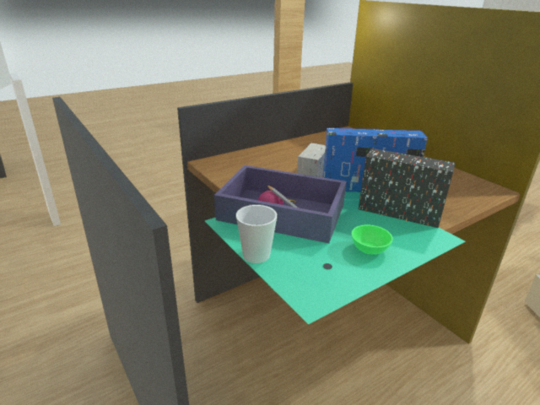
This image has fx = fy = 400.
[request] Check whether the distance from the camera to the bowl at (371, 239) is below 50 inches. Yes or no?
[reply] yes
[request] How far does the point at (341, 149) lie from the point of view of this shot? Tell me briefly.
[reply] The point at (341, 149) is at a depth of 44.7 inches.
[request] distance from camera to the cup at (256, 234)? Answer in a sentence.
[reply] The range from the camera to the cup at (256, 234) is 33.0 inches.
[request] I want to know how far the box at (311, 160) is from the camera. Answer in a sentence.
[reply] The distance between the lens and the box at (311, 160) is 48.0 inches.
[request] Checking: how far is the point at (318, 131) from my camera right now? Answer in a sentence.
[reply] The camera's distance to the point at (318, 131) comes out to 65.4 inches.
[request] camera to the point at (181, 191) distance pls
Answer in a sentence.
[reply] The distance from the camera to the point at (181, 191) is 100.8 inches.
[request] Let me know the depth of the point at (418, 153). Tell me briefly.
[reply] The point at (418, 153) sits 44.5 inches from the camera.
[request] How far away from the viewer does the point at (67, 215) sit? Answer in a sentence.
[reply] The point at (67, 215) lies at roughly 89.4 inches from the camera.
